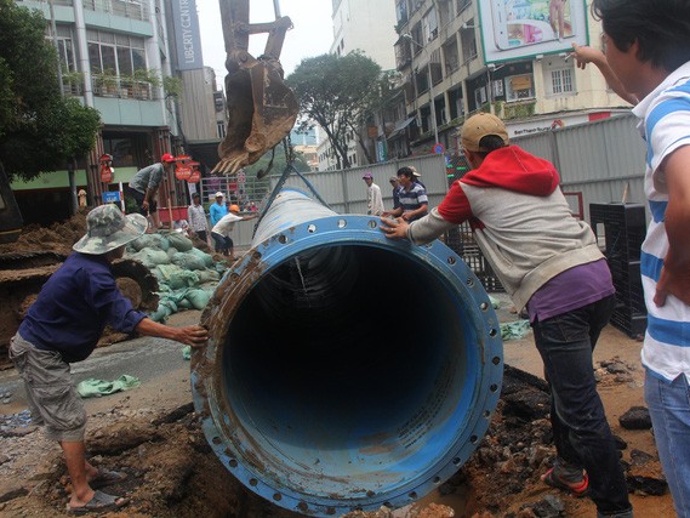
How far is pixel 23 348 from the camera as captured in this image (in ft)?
11.8

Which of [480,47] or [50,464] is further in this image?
[480,47]

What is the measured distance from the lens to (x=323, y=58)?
46.2 meters

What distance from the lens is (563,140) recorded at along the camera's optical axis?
38.8 feet

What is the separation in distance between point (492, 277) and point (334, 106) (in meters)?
40.7

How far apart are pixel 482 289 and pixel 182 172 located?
750 inches

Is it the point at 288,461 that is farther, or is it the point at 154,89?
the point at 154,89

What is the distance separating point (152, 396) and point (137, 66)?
28.7m

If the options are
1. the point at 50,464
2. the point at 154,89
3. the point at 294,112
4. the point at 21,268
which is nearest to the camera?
the point at 50,464

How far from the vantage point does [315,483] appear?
10.4ft

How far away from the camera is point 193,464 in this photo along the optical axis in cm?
400

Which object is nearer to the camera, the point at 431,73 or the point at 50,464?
the point at 50,464

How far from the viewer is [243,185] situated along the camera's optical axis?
23.5 meters

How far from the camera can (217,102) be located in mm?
55984

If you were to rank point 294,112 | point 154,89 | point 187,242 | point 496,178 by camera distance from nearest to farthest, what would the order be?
1. point 496,178
2. point 294,112
3. point 187,242
4. point 154,89

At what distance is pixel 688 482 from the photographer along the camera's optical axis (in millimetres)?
1613

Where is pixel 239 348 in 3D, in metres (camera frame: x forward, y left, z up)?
(4.42, 0.68, -0.58)

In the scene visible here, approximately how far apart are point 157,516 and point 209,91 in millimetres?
43874

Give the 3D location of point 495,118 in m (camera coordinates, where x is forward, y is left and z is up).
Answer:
(3.08, -0.68, 0.63)

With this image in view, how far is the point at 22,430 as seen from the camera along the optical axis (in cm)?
492

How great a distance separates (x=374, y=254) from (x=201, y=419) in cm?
257

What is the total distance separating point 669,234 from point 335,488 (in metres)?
2.15

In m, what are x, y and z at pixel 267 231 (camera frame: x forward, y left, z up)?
(3.82, 0.43, 0.16)
